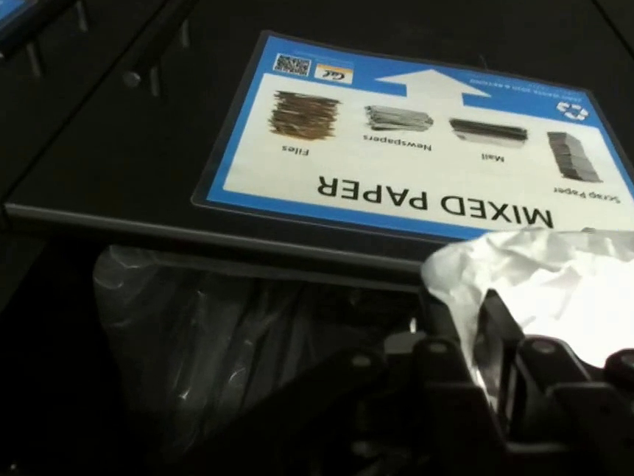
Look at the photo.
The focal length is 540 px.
> Is the spot at (x=39, y=160) nearer to the camera than the crumpled white paper at (x=573, y=291), or the other way round? Answer in JSON.
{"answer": "crumpled white paper at (x=573, y=291)"}
> Is the spot at (x=470, y=26) nearer to the camera than the spot at (x=528, y=262), or the other way round? Answer in JSON.
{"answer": "spot at (x=528, y=262)"}
> Is the spot at (x=191, y=357) nearer to the camera than the spot at (x=476, y=346), or the other way round? Answer in JSON.
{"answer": "spot at (x=476, y=346)"}
> Is the spot at (x=20, y=173) nearer to the camera than the spot at (x=629, y=24), or the other way round? Answer in JSON.
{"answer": "spot at (x=20, y=173)"}
> How far is the spot at (x=629, y=24) away from the spot at (x=20, y=173) (meters)? Answer in JSON.
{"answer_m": 0.657}
